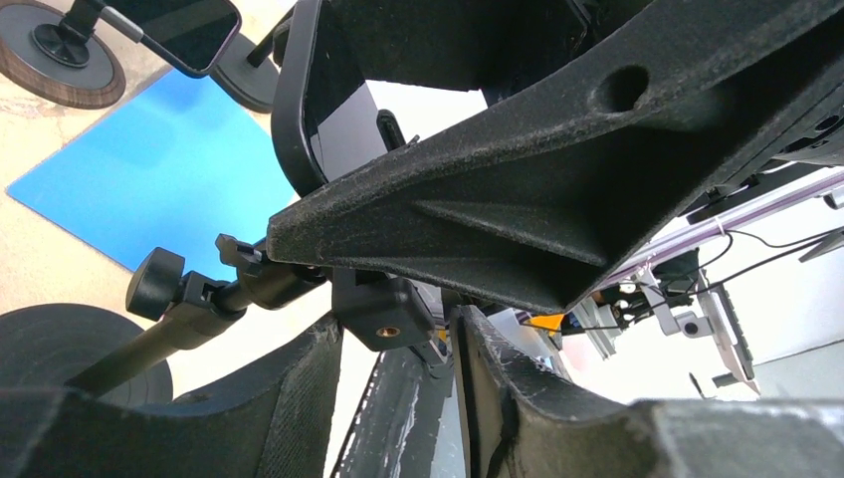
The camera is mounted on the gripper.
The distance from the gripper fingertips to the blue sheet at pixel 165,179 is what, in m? 0.307 metres.
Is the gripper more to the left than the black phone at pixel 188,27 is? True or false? False.
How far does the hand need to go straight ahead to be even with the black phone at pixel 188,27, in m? 0.260 metres.
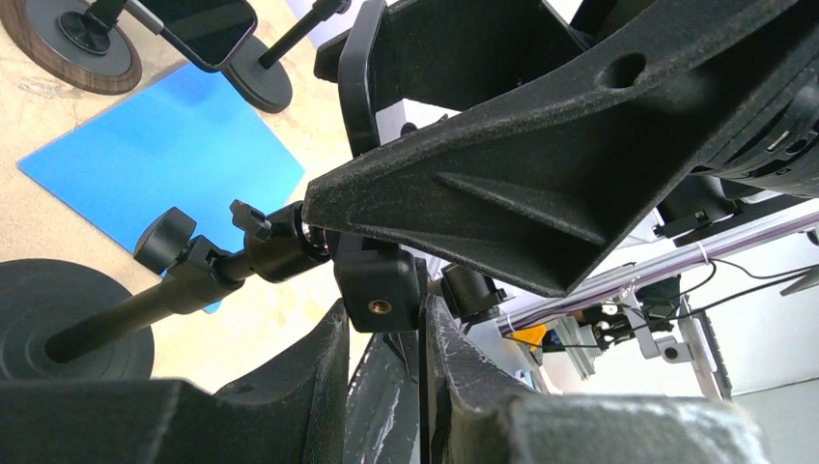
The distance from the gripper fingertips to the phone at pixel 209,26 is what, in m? 0.311 metres.
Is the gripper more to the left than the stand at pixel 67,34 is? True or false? False.
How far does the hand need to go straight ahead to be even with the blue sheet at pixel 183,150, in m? 0.229 metres.
